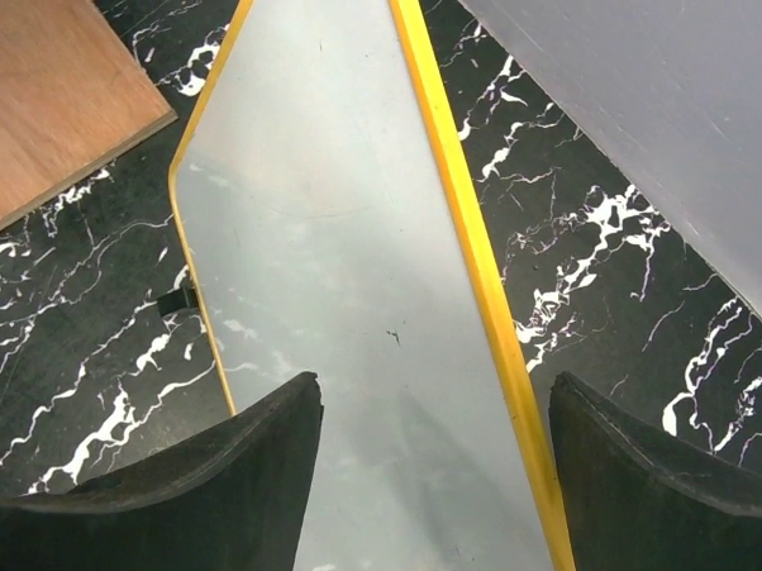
**How far are you from the whiteboard at (334,252)? Measure from the fingertips.**
2.5 inches

